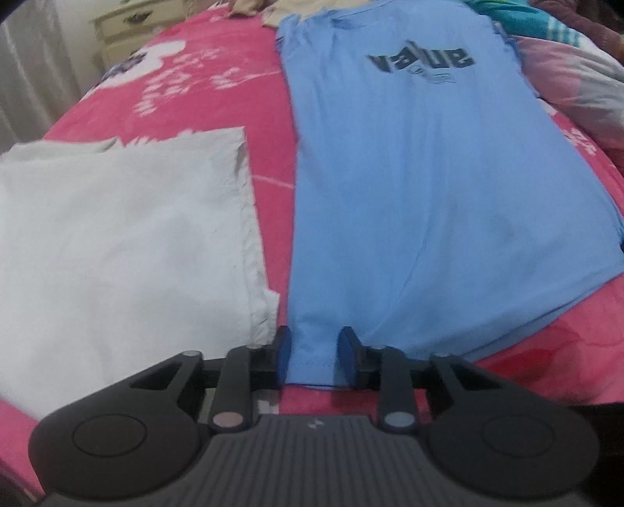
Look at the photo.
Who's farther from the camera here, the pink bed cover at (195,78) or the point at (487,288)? pink bed cover at (195,78)
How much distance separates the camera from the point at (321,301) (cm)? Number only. 14.6
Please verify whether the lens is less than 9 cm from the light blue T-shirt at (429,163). no
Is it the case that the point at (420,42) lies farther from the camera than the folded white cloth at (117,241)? yes
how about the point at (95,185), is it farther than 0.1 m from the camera yes
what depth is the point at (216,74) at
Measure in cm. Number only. 27.6
